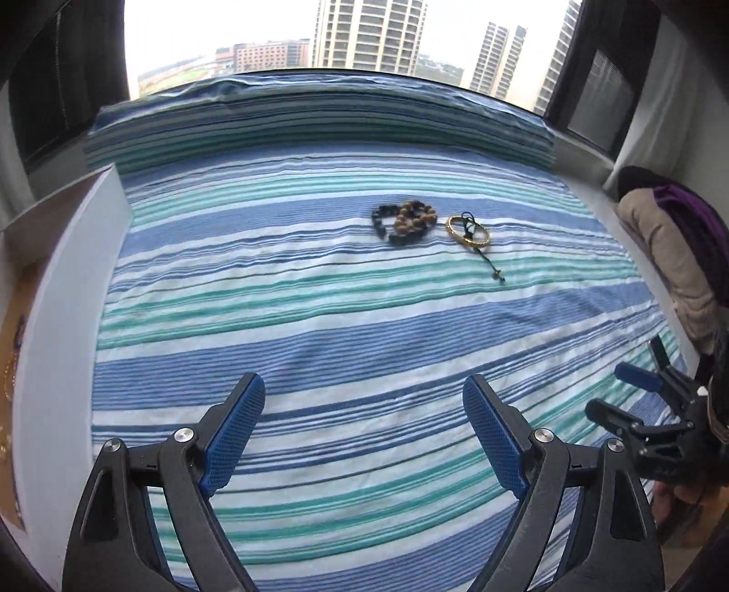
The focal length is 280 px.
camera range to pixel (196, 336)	8.9 in.
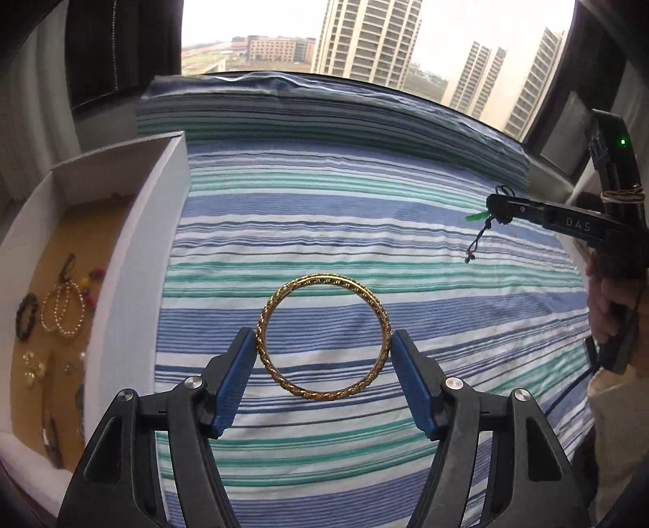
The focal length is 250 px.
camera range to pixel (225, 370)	3.1 in.
